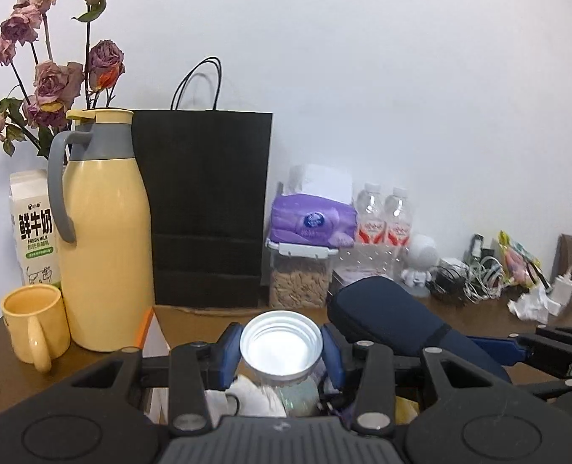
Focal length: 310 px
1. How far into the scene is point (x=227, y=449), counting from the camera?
About 48 millimetres
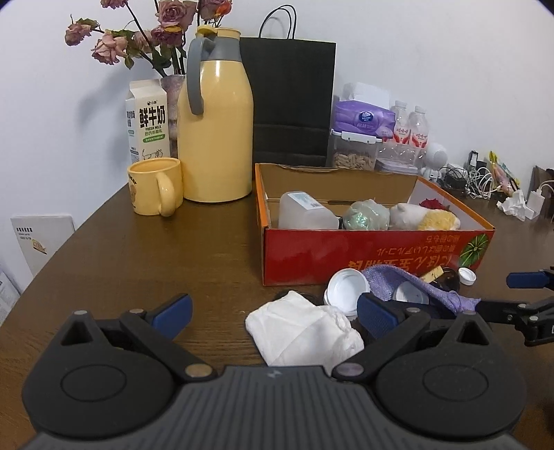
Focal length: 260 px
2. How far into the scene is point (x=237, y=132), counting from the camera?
About 413 millimetres
